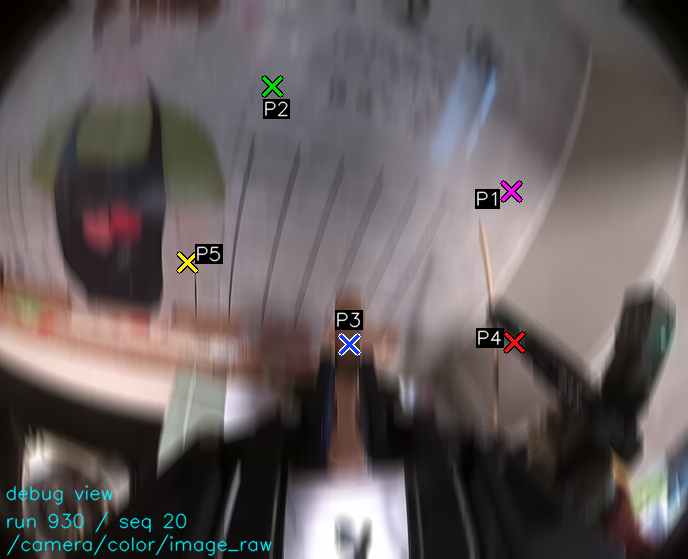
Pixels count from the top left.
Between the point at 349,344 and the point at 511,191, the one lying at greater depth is the point at 511,191.
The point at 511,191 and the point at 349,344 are 30.8 centimetres apart.
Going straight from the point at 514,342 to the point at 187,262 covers 30.7 centimetres.
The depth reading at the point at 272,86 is 16.2 centimetres.
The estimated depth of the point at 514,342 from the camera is 16.4 centimetres.
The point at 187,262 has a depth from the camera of 23.9 centimetres.
